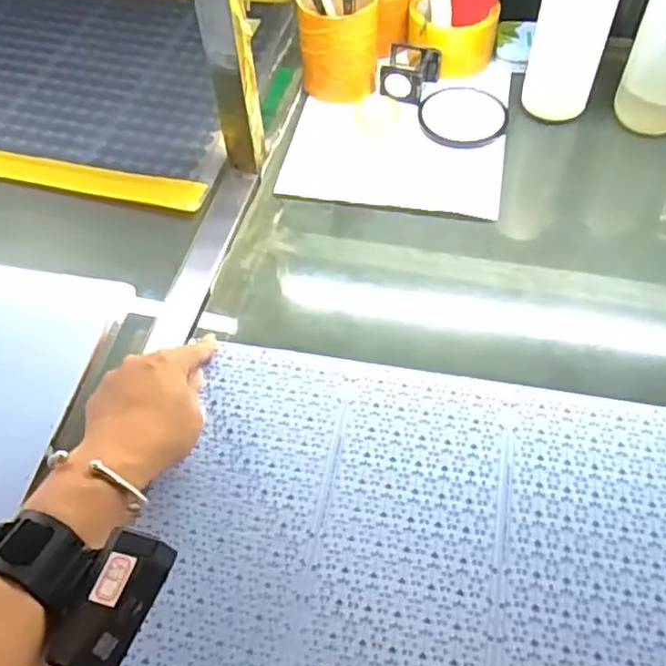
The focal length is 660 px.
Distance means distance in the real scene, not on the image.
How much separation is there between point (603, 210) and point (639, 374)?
0.296 meters

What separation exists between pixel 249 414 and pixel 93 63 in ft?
1.664

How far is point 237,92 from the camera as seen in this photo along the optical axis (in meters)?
0.573

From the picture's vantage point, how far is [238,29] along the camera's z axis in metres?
0.526

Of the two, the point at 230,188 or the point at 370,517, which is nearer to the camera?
the point at 370,517

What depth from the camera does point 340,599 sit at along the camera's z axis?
421 millimetres

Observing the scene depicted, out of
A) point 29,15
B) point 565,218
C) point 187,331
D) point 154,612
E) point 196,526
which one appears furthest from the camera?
point 29,15

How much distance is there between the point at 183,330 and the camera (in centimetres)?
54.8

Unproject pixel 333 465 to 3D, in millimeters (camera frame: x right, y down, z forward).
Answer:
(1, 95, 474)

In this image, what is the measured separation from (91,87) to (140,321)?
0.331m

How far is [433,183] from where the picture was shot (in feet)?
2.099

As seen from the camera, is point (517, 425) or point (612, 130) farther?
point (612, 130)

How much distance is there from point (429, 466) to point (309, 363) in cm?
12.5

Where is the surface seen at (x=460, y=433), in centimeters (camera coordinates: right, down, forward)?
(9.4, 7.4, 48.4)

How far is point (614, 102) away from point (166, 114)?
0.464m

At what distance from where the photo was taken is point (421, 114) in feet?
2.243

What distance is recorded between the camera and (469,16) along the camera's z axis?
70.7 cm

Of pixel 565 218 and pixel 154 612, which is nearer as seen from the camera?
pixel 154 612

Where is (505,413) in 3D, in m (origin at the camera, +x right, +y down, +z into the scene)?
(0.128, 0.060, 0.491)

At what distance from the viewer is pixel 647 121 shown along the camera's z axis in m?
0.667

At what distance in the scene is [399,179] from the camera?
0.647 metres

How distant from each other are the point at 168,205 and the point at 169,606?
36.8cm

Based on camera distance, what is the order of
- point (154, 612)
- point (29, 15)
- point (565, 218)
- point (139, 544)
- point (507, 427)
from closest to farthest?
point (139, 544) < point (154, 612) < point (507, 427) < point (565, 218) < point (29, 15)
